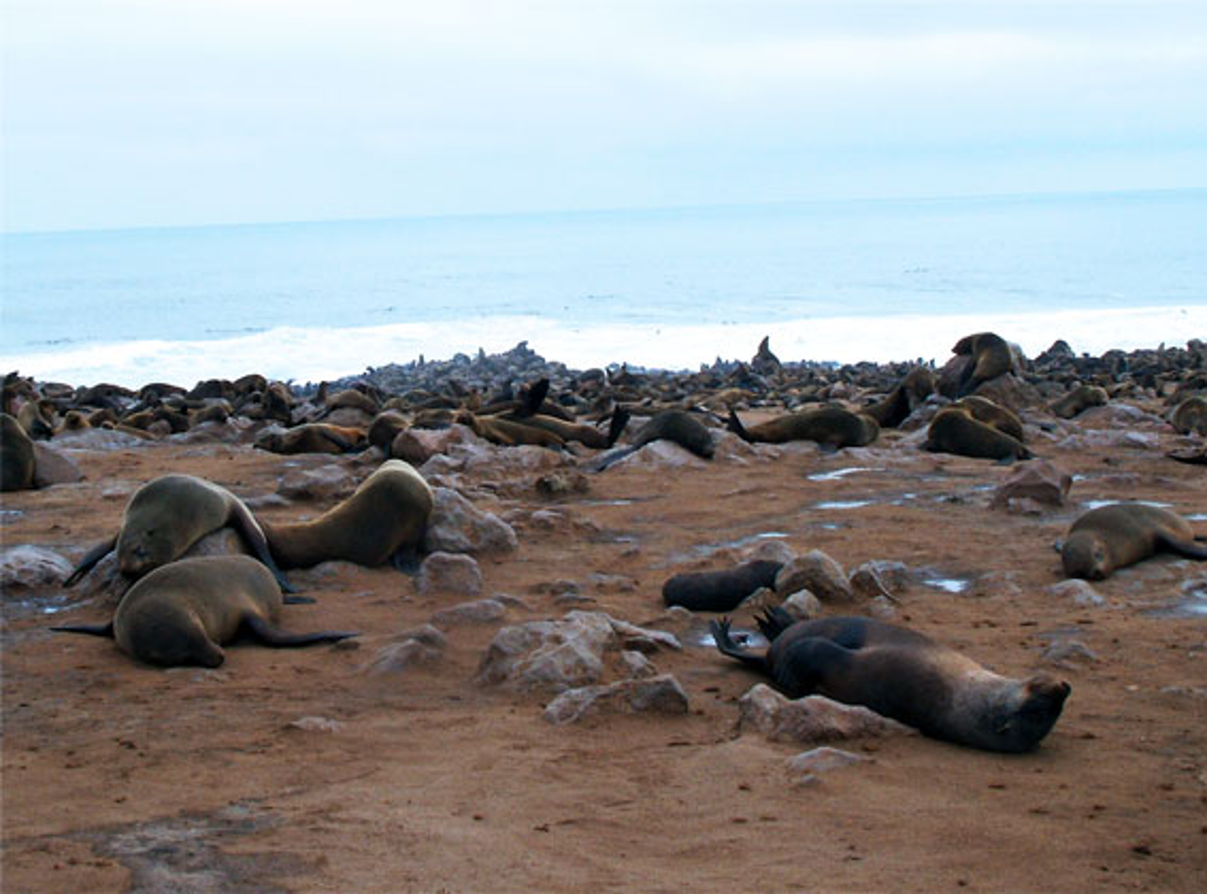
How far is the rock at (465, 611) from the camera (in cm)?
623.4
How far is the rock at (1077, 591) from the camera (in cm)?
663.3
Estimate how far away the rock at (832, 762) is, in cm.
419.9
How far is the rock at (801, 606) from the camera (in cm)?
604.7
